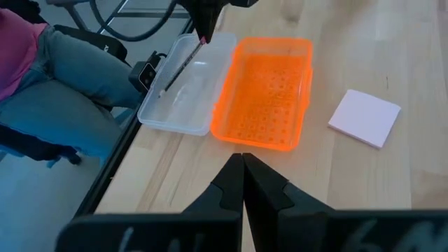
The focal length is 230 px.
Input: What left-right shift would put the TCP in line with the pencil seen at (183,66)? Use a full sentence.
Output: Lining my fingers up with the pencil seen at (183,66) takes a sideways move of 9.4 cm left.
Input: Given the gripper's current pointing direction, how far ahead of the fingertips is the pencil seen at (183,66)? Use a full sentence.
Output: Along the tool axis, the pencil seen at (183,66) sits beyond the tool tip by 39.3 cm.
